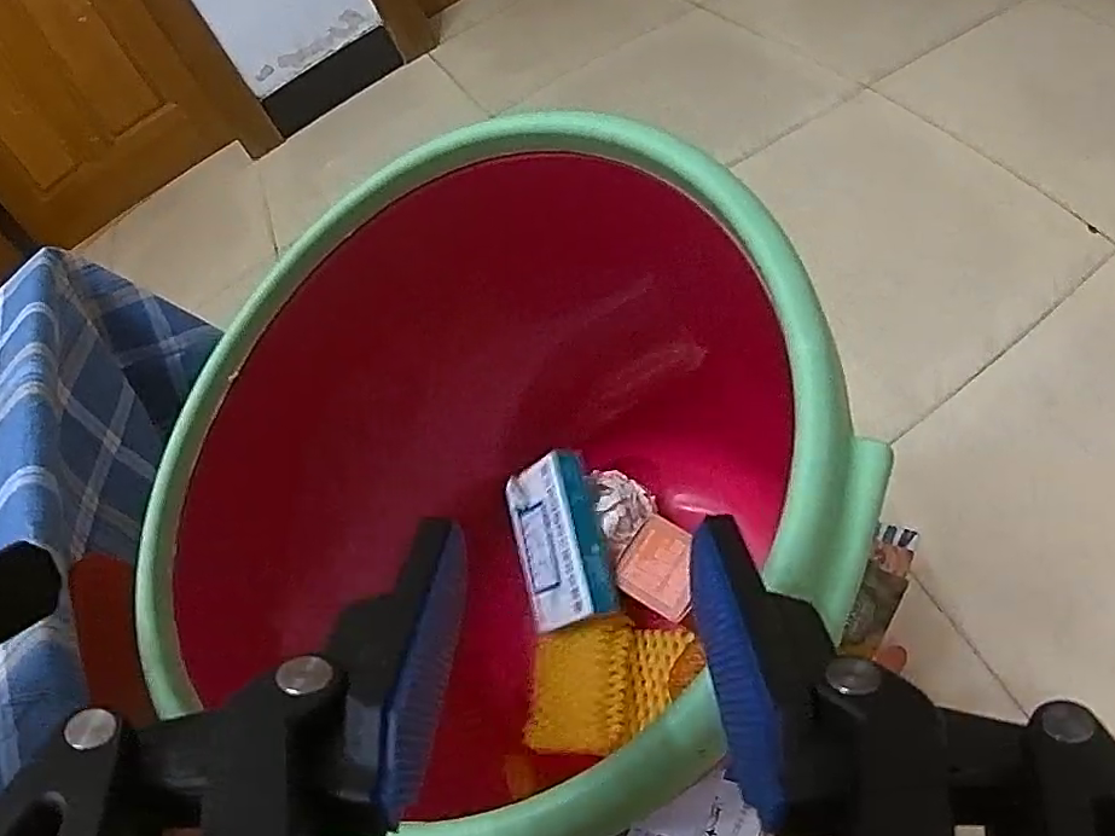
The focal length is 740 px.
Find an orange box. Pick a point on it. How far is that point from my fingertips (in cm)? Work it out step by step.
Where the fingertips would meet: at (579, 554), depth ~ 12.9 cm
Orange box: at (654, 569), depth ~ 37.4 cm
Forward = object depth - fingertip depth = 37.4 - 12.9 = 24.5 cm
Right of the fingertips ~ 4.1 cm
Down from the fingertips ~ 7.8 cm
Total distance = sqrt(forward**2 + right**2 + down**2) = sqrt(24.5**2 + 4.1**2 + 7.8**2) = 26.0 cm
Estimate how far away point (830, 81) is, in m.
1.14
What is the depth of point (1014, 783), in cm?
6.3
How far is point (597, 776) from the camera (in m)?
0.14
